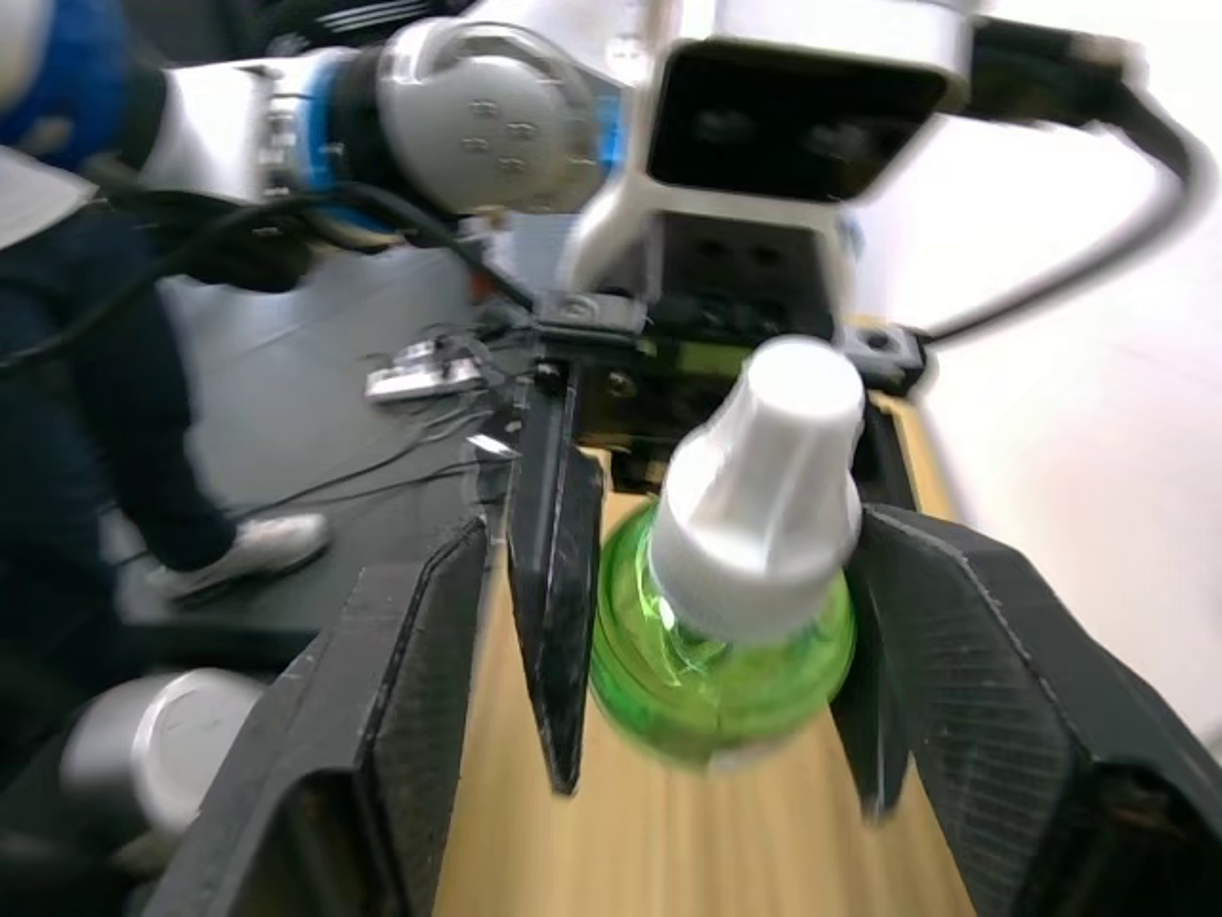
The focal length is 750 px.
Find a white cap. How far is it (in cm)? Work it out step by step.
Pixel: (757, 526)
Opposite edges: (729, 640), (801, 337)
Apparent size = √((801 - 729)² + (640 - 337)²) = 311 px
Actual size ≈ 4.1 cm
Depth = focal length · actual size / apparent size = 750 · 4.1 / 311 = 9.9 cm
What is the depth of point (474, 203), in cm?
25.1
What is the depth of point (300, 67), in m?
0.254
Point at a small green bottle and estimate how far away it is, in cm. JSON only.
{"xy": [722, 629], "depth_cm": 10.2}
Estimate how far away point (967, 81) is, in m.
0.120
